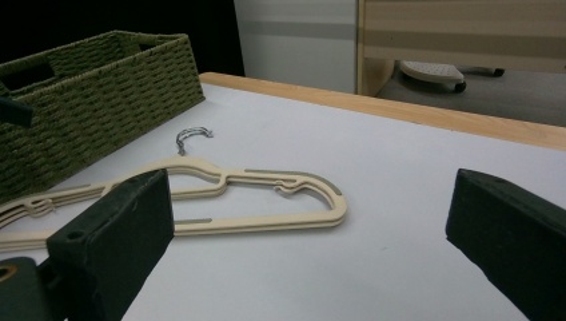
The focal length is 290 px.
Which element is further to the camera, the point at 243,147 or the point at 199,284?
the point at 243,147

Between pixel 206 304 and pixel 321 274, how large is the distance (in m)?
0.098

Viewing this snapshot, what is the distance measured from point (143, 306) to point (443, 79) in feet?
6.175

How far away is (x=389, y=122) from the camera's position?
42.2 centimetres

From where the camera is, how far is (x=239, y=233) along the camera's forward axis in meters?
0.294

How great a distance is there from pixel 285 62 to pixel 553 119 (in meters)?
1.364

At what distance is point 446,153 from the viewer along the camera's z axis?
350 millimetres

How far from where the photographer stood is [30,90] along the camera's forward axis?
53.7cm

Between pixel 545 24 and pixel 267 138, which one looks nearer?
pixel 267 138

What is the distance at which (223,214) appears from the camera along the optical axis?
31.6 cm

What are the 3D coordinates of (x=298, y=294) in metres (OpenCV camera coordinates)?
(0.013, 0.109, 0.234)

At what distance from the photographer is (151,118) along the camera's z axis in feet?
1.593

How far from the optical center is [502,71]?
179.0 cm

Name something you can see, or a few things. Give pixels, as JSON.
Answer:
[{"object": "hanger", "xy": [267, 224]}]

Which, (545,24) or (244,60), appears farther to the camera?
(244,60)

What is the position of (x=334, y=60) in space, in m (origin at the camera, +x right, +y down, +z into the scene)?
(0.275, -0.525, 1.534)

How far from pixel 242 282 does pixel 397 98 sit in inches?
68.18

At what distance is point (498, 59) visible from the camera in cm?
117.2
